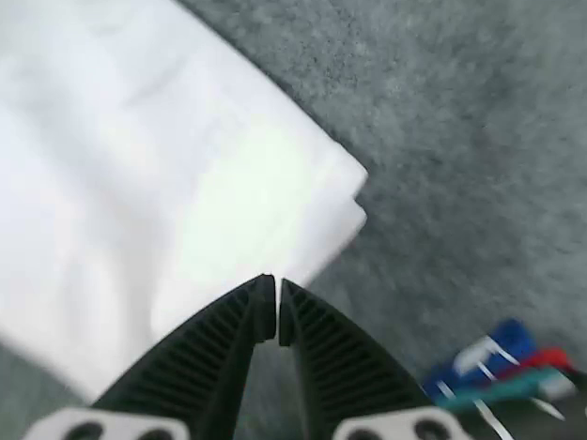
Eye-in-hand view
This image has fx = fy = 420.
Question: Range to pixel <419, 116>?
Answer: Its depth is about 20.3 centimetres.

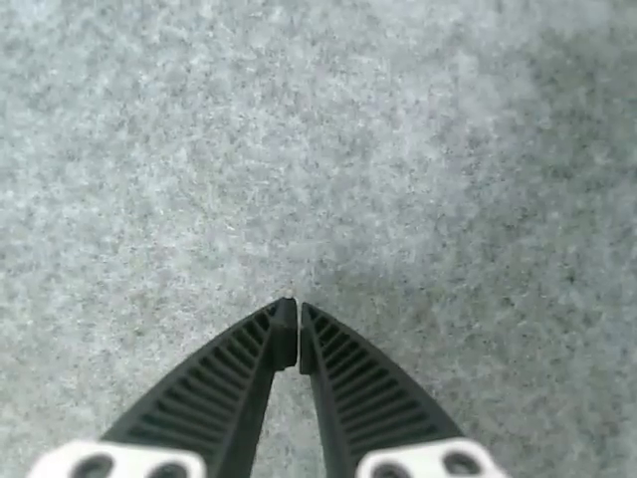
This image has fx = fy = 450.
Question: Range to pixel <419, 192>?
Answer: Its depth is about 13.8 centimetres.

